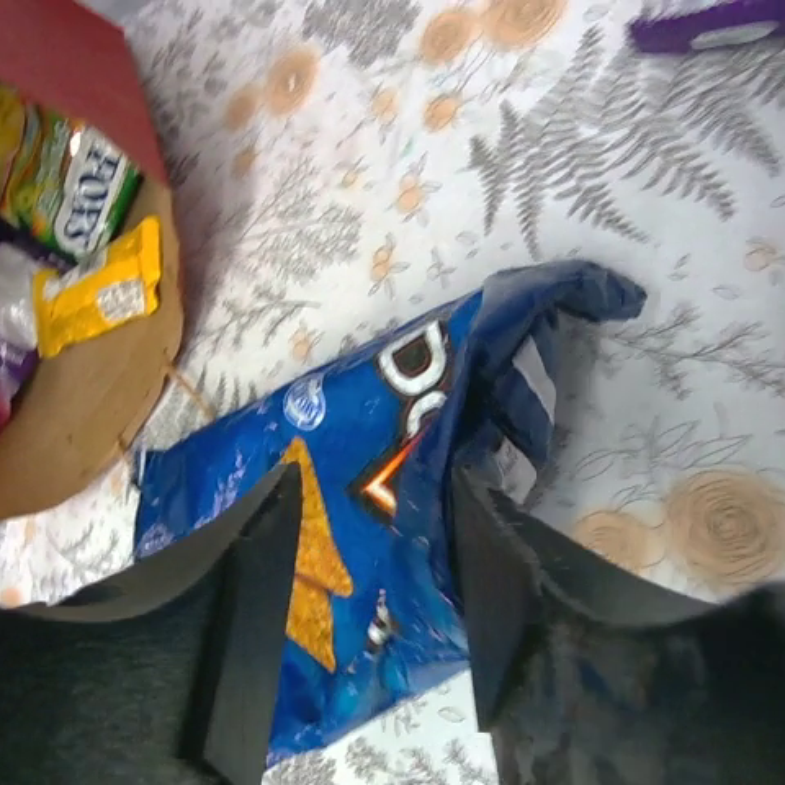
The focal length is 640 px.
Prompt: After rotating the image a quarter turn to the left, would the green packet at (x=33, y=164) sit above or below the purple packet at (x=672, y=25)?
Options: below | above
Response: below

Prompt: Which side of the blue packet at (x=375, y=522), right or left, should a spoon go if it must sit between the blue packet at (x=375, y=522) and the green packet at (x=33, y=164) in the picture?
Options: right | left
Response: left

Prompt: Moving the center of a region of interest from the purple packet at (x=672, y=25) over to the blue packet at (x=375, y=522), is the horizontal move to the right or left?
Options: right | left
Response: left

